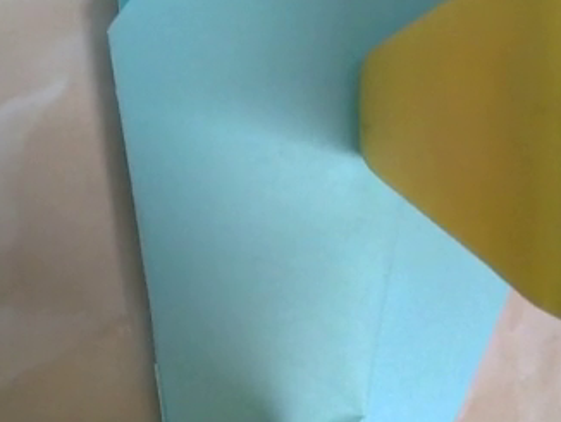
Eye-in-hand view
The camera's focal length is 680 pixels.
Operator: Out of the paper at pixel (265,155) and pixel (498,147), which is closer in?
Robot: Pixel (498,147)
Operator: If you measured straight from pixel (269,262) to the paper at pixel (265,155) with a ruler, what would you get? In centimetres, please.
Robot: 1.5 cm
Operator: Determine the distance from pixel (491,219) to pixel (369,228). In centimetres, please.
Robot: 4.1 cm
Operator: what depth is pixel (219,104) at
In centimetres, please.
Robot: 9.0 cm
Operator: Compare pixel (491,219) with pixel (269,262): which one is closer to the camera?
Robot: Pixel (491,219)
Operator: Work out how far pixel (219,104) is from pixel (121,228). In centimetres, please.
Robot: 2.1 cm
